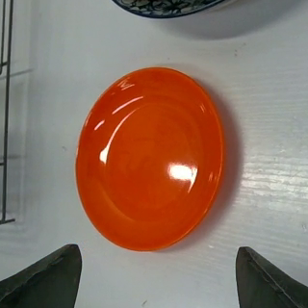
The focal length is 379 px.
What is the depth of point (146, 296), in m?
0.325
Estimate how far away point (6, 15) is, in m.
0.448
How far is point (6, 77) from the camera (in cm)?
44.1
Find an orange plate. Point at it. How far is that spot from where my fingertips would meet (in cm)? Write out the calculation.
Where the fingertips would meet: at (156, 255), depth ≈ 14.9 cm
Orange plate: at (150, 158), depth ≈ 31.9 cm
Ahead = object depth - fingertip depth = 31.9 - 14.9 = 17.0 cm
Right of the fingertips ≈ -1.2 cm
Down from the fingertips ≈ -6.0 cm
Distance = √(ahead² + right² + down²) = √(17.0² + (-1.2)² + (-6.0)²) = 18.1 cm
